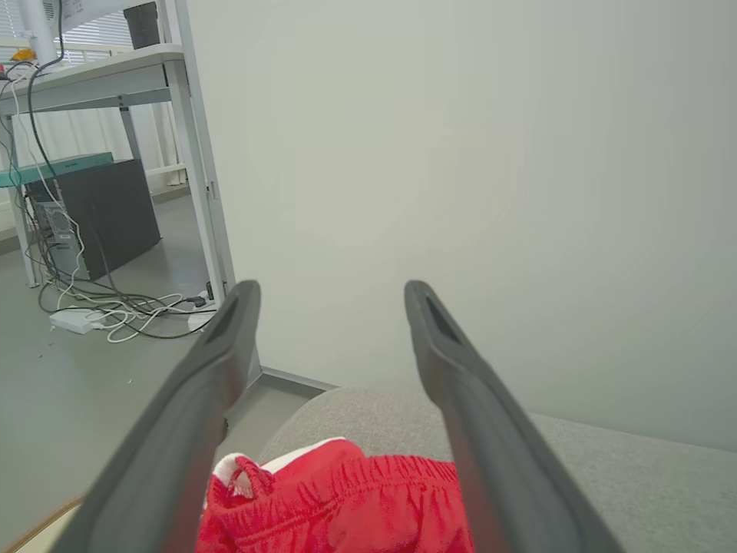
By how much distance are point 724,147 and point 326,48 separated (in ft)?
1.68

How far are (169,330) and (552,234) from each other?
3.640ft

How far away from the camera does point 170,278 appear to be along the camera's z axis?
152.8cm

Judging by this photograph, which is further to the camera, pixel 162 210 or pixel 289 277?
pixel 162 210

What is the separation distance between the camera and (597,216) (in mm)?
503

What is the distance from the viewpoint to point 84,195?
146.0 centimetres

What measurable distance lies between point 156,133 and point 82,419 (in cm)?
283.2

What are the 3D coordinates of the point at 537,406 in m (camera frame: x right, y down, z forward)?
(0.278, 0.216, 0.644)

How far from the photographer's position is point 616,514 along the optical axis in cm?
26.2

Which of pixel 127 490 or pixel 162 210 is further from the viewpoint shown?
pixel 162 210

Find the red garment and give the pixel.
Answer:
(345, 506)

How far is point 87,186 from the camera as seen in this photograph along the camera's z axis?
1.47 meters

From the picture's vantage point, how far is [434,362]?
0.08 m

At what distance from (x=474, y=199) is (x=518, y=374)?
0.983 feet

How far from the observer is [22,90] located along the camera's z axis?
100.2cm

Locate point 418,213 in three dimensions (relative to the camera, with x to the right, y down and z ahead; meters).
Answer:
(0.076, -0.097, 0.591)

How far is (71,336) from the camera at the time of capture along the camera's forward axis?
116.5cm

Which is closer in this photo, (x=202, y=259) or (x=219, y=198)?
(x=219, y=198)
